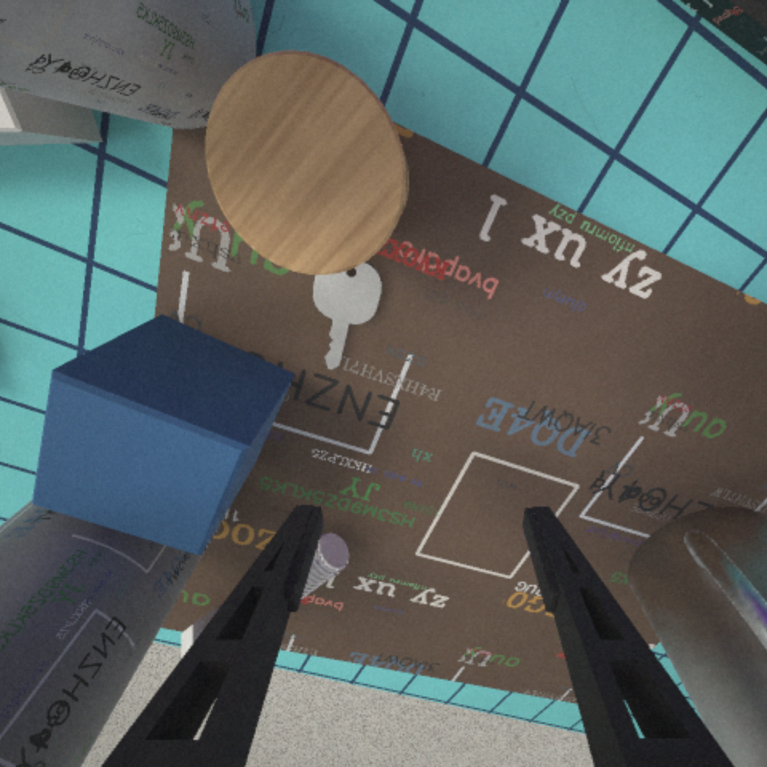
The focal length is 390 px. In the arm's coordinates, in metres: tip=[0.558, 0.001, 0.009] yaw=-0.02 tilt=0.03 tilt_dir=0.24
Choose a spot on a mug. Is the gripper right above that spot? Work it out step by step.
Mug: at (743, 678)
Where the gripper would land: (420, 386)
Offset right in the picture ≈ 0.131 m
Offset up in the picture ≈ -0.097 m
Picture right, in the arm's axes = (cos(yaw), sin(yaw)) = (cos(-0.02), sin(-0.02)) = (1.000, -0.020)
Picture up, in the arm's axes = (-sin(yaw), cos(yaw)) = (0.020, 1.000)
Move = offset right · picture right + offset up · picture up = 0.131 · (1.000, -0.020) + (-0.097) · (0.020, 1.000) = (0.129, -0.100) m
Target = tip + move = (0.558, 0.001) + (0.129, -0.100) = (0.687, -0.099) m
Distance to move = √(0.129² + (-0.100)²) = 0.163 m
Lined up (within 0.02 m)? 0.163 ≥ 0.02, so no
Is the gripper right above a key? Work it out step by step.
Key: at (347, 304)
Where the gripper would land: (420, 386)
Offset right in the picture ≈ -0.029 m
Offset up in the picture ≈ 0.038 m
Picture right, in the arm's axes = (cos(yaw), sin(yaw)) = (cos(-0.02), sin(-0.02)) = (1.000, -0.020)
Picture up, in the arm's axes = (-sin(yaw), cos(yaw)) = (0.020, 1.000)
Move = offset right · picture right + offset up · picture up = -0.029 · (1.000, -0.020) + 0.038 · (0.020, 1.000) = (-0.028, 0.039) m
Target = tip + move = (0.558, 0.001) + (-0.028, 0.039) = (0.530, 0.040) m
Distance to move = √((-0.028)² + 0.039²) = 0.048 m
Lined up (within 0.02 m)? 0.048 ≥ 0.02, so no
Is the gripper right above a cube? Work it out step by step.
Cube: at (155, 432)
Where the gripper would land: (420, 386)
Offset right in the picture ≈ -0.079 m
Offset up in the picture ≈ 0.013 m (measured parallel to the ground, though from here the point appears below the landing spot)
Picture right, in the arm's axes = (cos(yaw), sin(yaw)) = (cos(-0.02), sin(-0.02)) = (1.000, -0.020)
Picture up, in the arm's axes = (-sin(yaw), cos(yaw)) = (0.020, 1.000)
Move = offset right · picture right + offset up · picture up = -0.079 · (1.000, -0.020) + 0.013 · (0.020, 1.000) = (-0.079, 0.015) m
Target = tip + move = (0.558, 0.001) + (-0.079, 0.015) = (0.479, 0.016) m
Distance to move = √((-0.079)² + 0.015²) = 0.080 m
Lined up (within 0.02 m)? 0.080 ≥ 0.02, so no
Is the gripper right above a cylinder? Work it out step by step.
Cylinder: at (306, 162)
Where the gripper would land: (420, 386)
Offset right in the picture ≈ -0.026 m
Offset up in the picture ≈ 0.084 m
Picture right, in the arm's axes = (cos(yaw), sin(yaw)) = (cos(-0.02), sin(-0.02)) = (1.000, -0.020)
Picture up, in the arm's axes = (-sin(yaw), cos(yaw)) = (0.020, 1.000)
Move = offset right · picture right + offset up · picture up = -0.026 · (1.000, -0.020) + 0.084 · (0.020, 1.000) = (-0.024, 0.085) m
Target = tip + move = (0.558, 0.001) + (-0.024, 0.085) = (0.534, 0.086) m
Distance to move = √((-0.024)² + 0.085²) = 0.088 m
Lined up (within 0.02 m)? 0.088 ≥ 0.02, so no
